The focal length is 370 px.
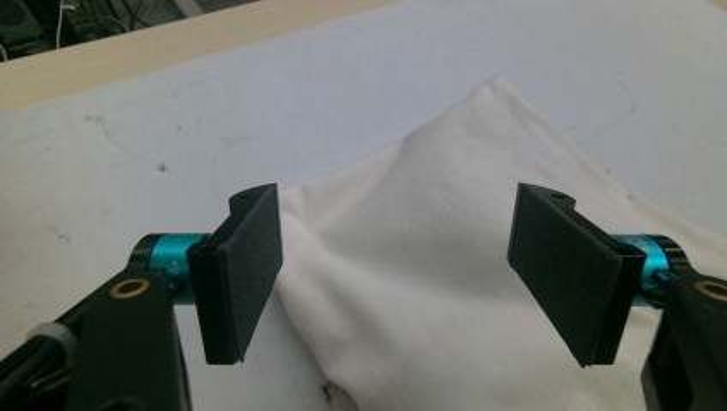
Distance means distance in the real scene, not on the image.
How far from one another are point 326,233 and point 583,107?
0.21 metres

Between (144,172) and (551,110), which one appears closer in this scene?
(144,172)

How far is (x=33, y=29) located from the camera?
1.05 metres

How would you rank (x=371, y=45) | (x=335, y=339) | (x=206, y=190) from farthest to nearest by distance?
(x=371, y=45) → (x=206, y=190) → (x=335, y=339)

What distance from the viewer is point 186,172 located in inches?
8.46

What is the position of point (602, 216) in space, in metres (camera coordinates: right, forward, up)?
(0.136, 0.208, -0.007)

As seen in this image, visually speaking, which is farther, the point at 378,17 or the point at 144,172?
the point at 378,17

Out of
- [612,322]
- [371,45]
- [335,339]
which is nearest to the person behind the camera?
[612,322]

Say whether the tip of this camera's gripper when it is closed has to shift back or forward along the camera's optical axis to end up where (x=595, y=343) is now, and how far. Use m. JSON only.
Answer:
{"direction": "back", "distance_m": 0.039}

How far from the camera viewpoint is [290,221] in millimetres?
197

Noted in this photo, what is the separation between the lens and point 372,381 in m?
0.15

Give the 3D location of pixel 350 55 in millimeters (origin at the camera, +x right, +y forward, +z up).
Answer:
(-9, 285, 114)

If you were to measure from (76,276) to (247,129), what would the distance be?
0.12 metres

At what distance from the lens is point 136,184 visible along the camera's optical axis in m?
0.21

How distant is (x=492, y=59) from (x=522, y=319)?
8.27 inches

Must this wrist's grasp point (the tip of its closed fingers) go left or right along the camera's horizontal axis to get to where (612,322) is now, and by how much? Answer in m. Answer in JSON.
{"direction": "right", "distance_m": 0.038}

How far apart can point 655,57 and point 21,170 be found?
1.514ft

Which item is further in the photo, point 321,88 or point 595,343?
point 321,88

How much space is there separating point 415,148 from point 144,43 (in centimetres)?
25.4

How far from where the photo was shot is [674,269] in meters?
0.08

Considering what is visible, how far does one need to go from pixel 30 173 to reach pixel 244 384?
0.18 m

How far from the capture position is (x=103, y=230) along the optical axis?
0.626 ft

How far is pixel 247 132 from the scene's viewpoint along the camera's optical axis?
0.23 metres

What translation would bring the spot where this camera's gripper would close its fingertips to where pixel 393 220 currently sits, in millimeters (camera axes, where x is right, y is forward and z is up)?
(6, 87, -2)

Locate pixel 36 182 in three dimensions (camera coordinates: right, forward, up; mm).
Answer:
(-181, 205, 12)

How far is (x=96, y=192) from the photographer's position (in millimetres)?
204

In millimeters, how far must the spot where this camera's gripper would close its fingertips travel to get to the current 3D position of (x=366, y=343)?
72
